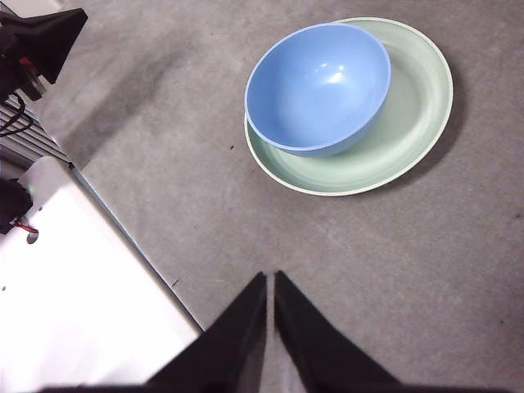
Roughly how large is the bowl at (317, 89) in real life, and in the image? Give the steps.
Actual size ≈ 13.6 cm
Edges: (285, 152), (349, 24)
Apparent size = sqrt((349 - 285)^2 + (152 - 24)^2) = 143 px
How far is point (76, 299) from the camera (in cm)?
40.9
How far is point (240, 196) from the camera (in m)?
0.39
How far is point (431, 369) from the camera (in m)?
0.28
